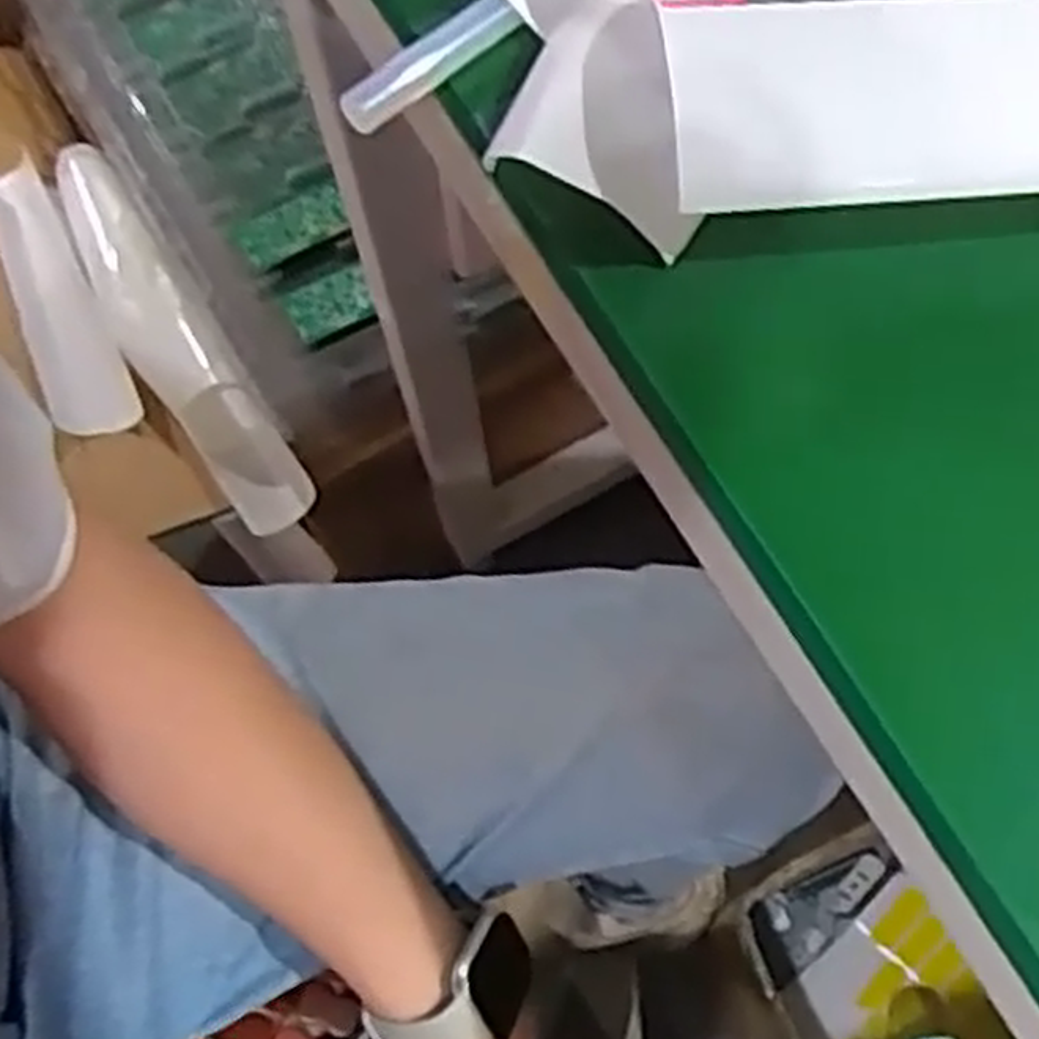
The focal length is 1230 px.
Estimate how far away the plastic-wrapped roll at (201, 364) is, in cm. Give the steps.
Edges: (55, 164), (298, 524)
True span: about 31.5 cm
Apparent span = sqrt((298 - 55)^2 + (524 - 164)^2) = 434 px
Depth = focal length * true span / apparent span = 1230 * 31.5 / 434 = 89.3 cm
